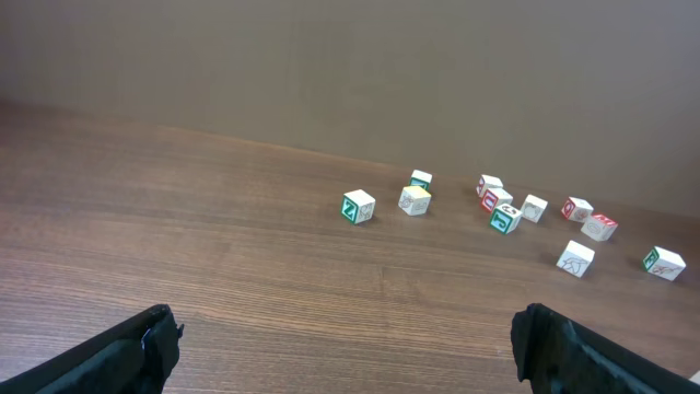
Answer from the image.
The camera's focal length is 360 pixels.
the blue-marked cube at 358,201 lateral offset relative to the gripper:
0.4 inches right
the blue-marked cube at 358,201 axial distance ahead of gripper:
12.8 inches
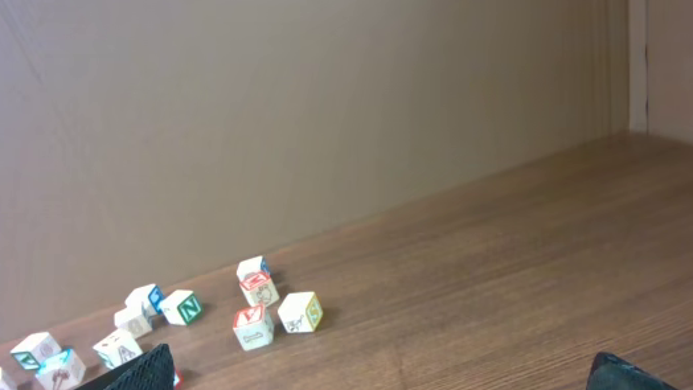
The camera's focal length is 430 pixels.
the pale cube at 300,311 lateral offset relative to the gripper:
3.2 inches left
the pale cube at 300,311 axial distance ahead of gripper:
10.8 inches
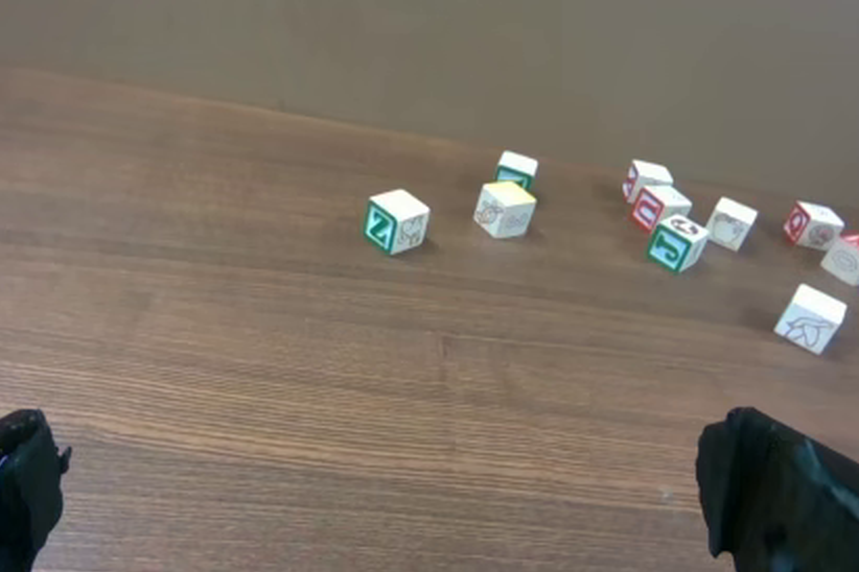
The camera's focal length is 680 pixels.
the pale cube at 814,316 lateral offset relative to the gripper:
11.0 inches right
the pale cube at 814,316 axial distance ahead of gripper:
11.6 inches
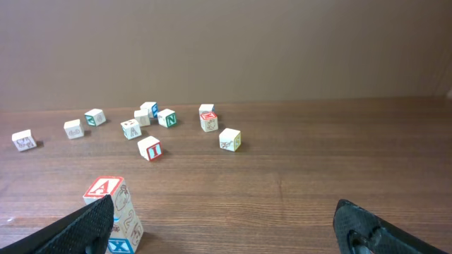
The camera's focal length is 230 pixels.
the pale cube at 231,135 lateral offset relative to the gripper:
0.5 inches right
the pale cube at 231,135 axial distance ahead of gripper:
12.0 inches
